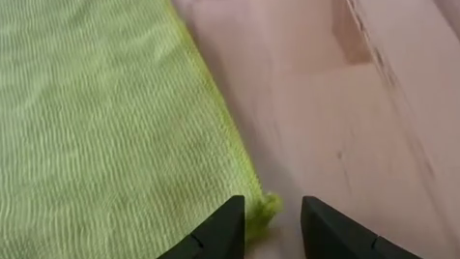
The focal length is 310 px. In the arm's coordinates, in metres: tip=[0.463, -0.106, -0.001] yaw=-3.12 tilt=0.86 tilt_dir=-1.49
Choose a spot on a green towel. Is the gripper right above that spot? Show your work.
Green towel: pixel (94, 159)
Going straight down, the gripper lands at: (278, 223)
Gap right in the picture ≈ -0.079 m
Gap up in the picture ≈ 0.031 m
Picture right, in the arm's axes = (cos(yaw), sin(yaw)) = (cos(-3.12), sin(-3.12)) = (-1.000, -0.022)
Picture up, in the arm's axes = (-sin(yaw), cos(yaw)) = (0.022, -1.000)
Move = gap right · picture right + gap up · picture up = -0.079 · (-1.000, -0.022) + 0.031 · (0.022, -1.000) = (0.080, -0.029) m
Target = tip + move = (0.463, -0.106) + (0.080, -0.029) = (0.543, -0.135) m
Distance to move = √(0.080² + (-0.029)²) = 0.085 m
Lined up (within 0.02 m)? 0.085 ≥ 0.02, so no
